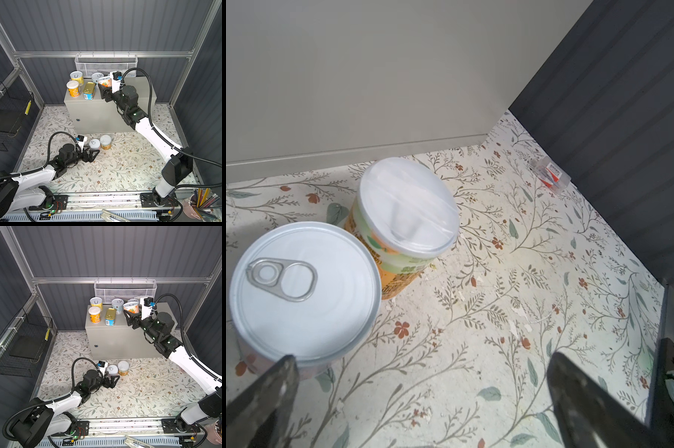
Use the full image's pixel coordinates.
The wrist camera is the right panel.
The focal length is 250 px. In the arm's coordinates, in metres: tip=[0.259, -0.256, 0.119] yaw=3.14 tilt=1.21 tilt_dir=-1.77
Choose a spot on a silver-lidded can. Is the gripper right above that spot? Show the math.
Silver-lidded can: at (302, 291)
Going straight down, the gripper lands at: (346, 406)
Error right in the image ~ -0.046 m
Error up in the image ~ 0.040 m
Image right, in the arm's axes = (cos(yaw), sin(yaw)) = (cos(3.14), sin(3.14)) = (-1.000, 0.002)
Image up, in the arm's axes = (-sin(yaw), cos(yaw)) = (-0.002, -1.000)
Move = error right * image right + error up * image up = -0.046 * (-1.000, 0.002) + 0.040 * (-0.002, -1.000) = (0.046, -0.040) m
Target = tip + move = (0.259, -0.256) + (0.046, -0.040) = (0.305, -0.296) m
Length of the move = sqrt(0.046**2 + (-0.040)**2) = 0.061 m
Lined up (within 0.02 m)? 0.061 >= 0.02, so no
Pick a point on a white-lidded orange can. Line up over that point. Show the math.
White-lidded orange can: at (409, 210)
Going straight down, the gripper lands at: (346, 406)
Error right in the image ~ 0.002 m
Error up in the image ~ 0.091 m
Image right, in the arm's axes = (cos(yaw), sin(yaw)) = (cos(3.14), sin(3.14)) = (-1.000, 0.002)
Image up, in the arm's axes = (-sin(yaw), cos(yaw)) = (-0.002, -1.000)
Move = error right * image right + error up * image up = 0.002 * (-1.000, 0.002) + 0.091 * (-0.002, -1.000) = (-0.002, -0.091) m
Target = tip + move = (0.259, -0.256) + (-0.002, -0.091) = (0.257, -0.347) m
Length of the move = sqrt((-0.002)**2 + (-0.091)**2) = 0.091 m
Lined up to begin with (within 0.02 m)? 0.091 >= 0.02, so no
